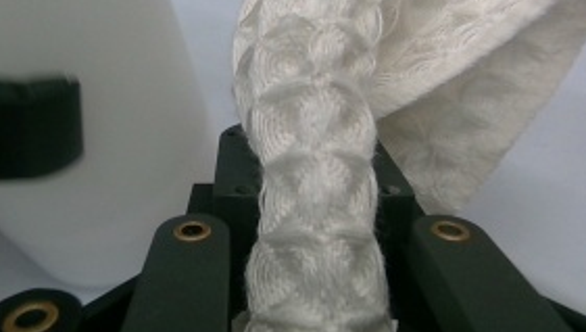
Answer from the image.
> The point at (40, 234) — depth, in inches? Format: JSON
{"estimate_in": 5.9}
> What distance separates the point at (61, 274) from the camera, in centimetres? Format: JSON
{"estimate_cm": 16.6}
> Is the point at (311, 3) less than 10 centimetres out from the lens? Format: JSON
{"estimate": true}
